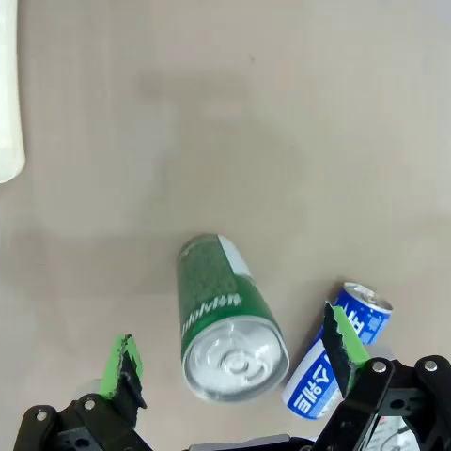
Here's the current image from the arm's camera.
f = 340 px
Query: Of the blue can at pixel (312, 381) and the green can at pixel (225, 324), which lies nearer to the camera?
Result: the green can
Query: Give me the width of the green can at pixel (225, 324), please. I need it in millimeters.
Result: approx. 44 millimeters
